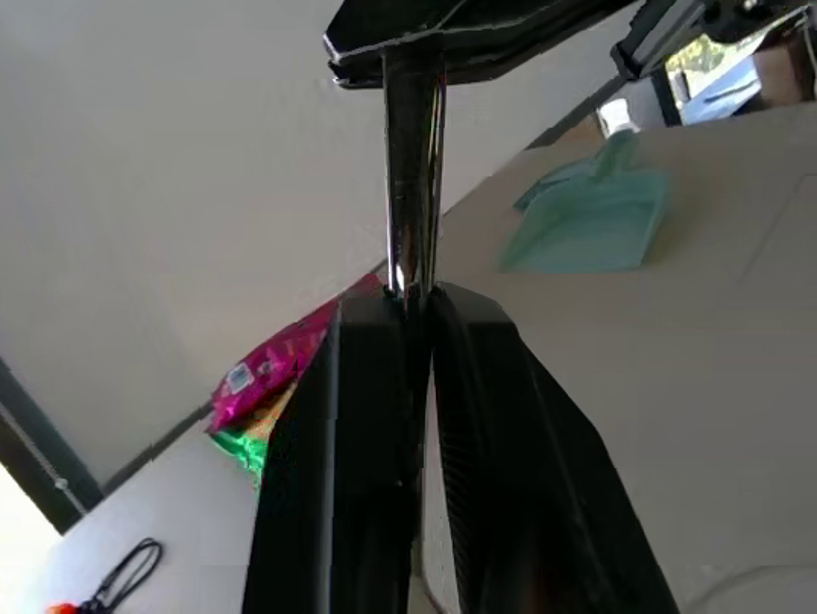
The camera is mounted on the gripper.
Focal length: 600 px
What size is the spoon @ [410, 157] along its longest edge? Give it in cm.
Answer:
About 4.1 centimetres.
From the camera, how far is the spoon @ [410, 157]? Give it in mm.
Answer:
About 92 millimetres.
